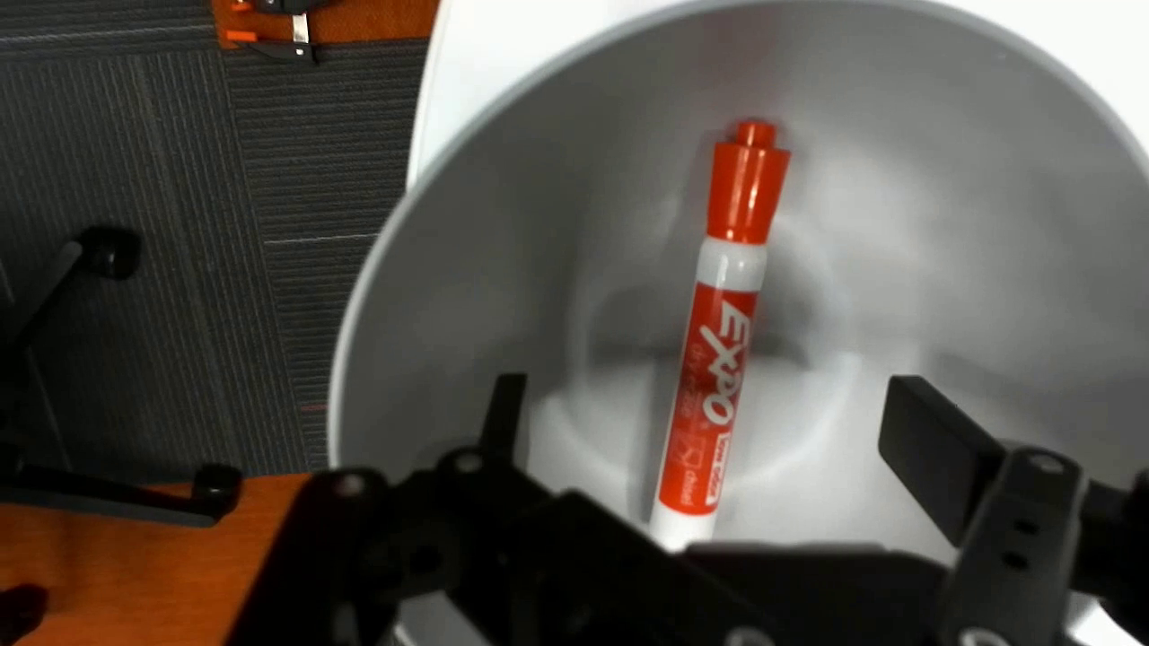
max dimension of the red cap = 0.028 m
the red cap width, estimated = 0.017 m
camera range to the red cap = 0.153 m
